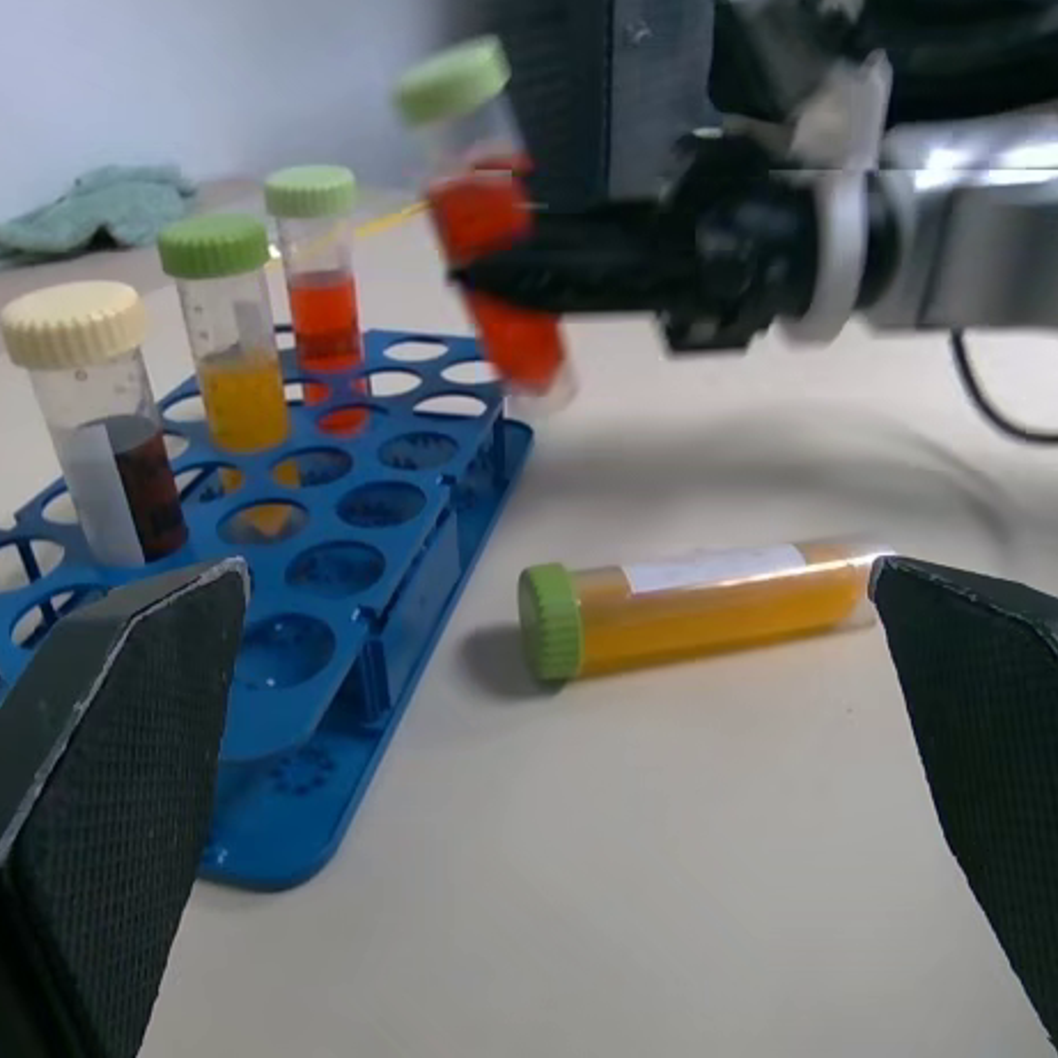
If someone named the wrong side of the yellow-liquid test tube for the green cap at pixel (457, 81) from the camera's view, which side would the error say: right or left? right
If fog creeps into the image from the top edge, which of the green cap at pixel (457, 81) or the yellow-liquid test tube is swallowed first? the green cap
In a mirror-image copy of this photo, is the green cap at pixel (457, 81) to the left or right of the yellow-liquid test tube? right
